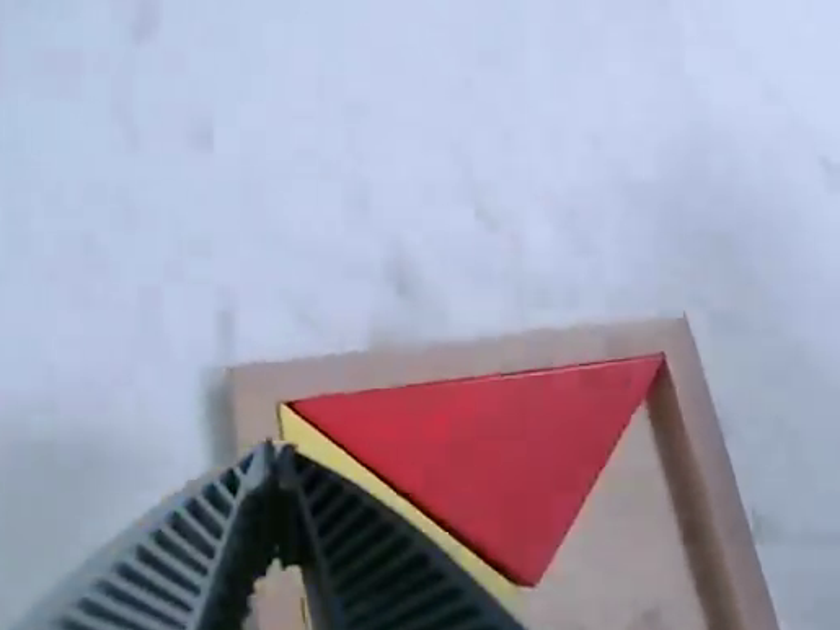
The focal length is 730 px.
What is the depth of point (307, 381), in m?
0.162
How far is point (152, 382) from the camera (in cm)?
16.4
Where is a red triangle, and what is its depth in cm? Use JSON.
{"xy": [491, 443], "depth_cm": 16.4}
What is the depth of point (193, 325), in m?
0.169
